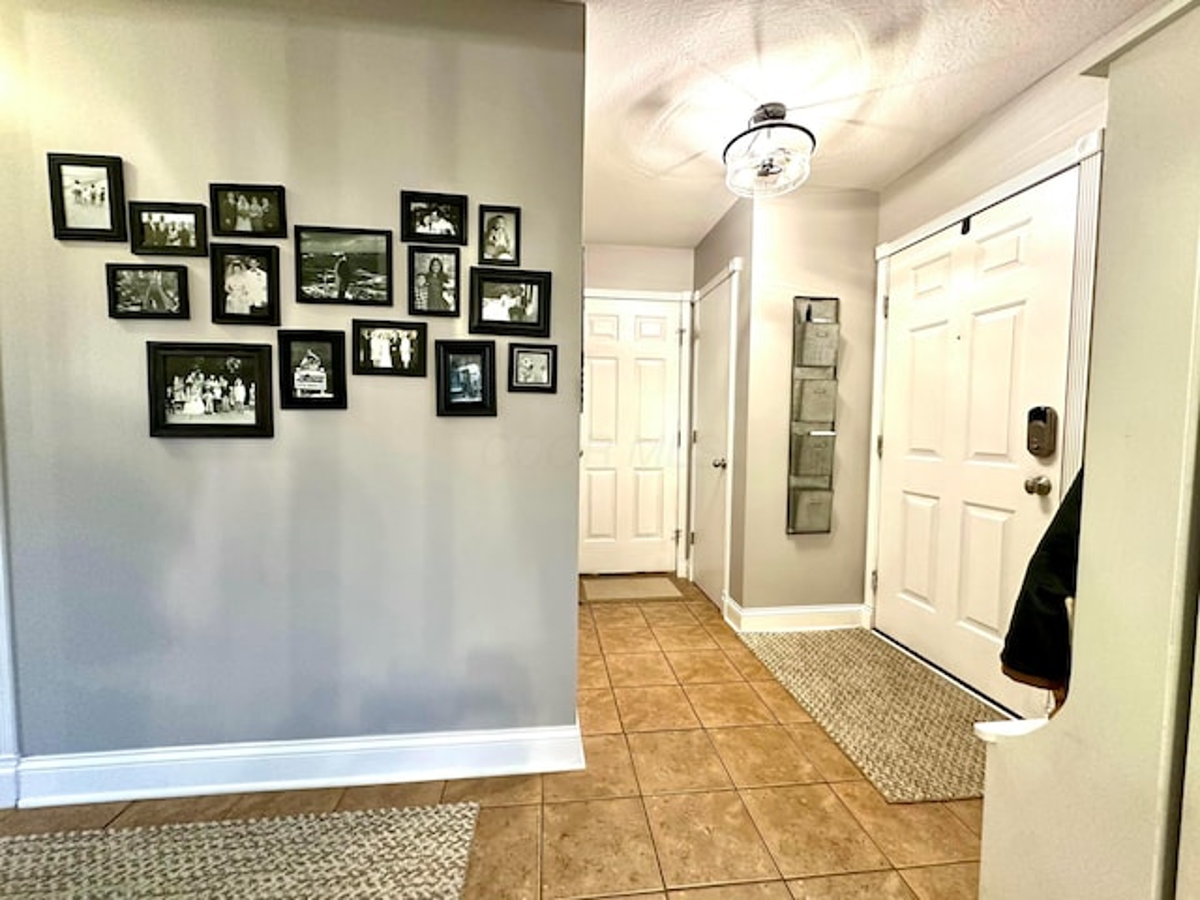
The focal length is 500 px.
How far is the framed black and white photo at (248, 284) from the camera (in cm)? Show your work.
Endpoints: (244, 244), (244, 325)
Real size ≈ 22.7 cm
Size in pixels = 325 - 244 = 81 px
Depth = focal length × real size / size in pixels = 500 × 22.7 / 81 = 140.1 cm
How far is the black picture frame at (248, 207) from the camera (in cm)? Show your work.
Endpoints: (210, 211), (286, 211)
Real size ≈ 21.3 cm
Size in pixels = 286 - 210 = 76 px
Depth = focal length × real size / size in pixels = 500 × 21.3 / 76 = 140.1 cm
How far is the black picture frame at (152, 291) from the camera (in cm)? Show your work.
Endpoints: (107, 291), (188, 291)
Real size ≈ 22.4 cm
Size in pixels = 188 - 107 = 81 px
Depth = focal length × real size / size in pixels = 500 × 22.4 / 81 = 138.3 cm
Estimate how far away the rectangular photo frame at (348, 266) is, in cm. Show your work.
Endpoints: (294, 265), (392, 265)
Real size ≈ 27.9 cm
Size in pixels = 392 - 294 = 98 px
Depth = focal length × real size / size in pixels = 500 × 27.9 / 98 = 142.3 cm
